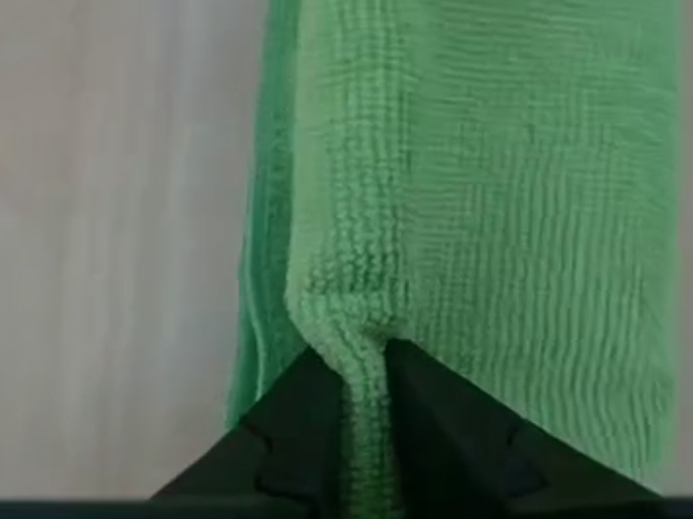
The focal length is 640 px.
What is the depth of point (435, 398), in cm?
8.2
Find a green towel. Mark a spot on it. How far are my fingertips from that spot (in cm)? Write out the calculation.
Where the fingertips would meet: pixel (364, 372), depth ~ 11.0 cm
Green towel: pixel (461, 228), depth ~ 12.1 cm
Ahead = object depth - fingertip depth = 12.1 - 11.0 = 1.1 cm
Right of the fingertips ~ 1.9 cm
Down from the fingertips ~ -2.5 cm
Straight-line distance = sqrt(ahead**2 + right**2 + down**2) = sqrt(1.1**2 + 1.9**2 + (-2.5)**2) = 3.3 cm
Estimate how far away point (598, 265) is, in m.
0.12
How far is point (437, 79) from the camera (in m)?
0.12
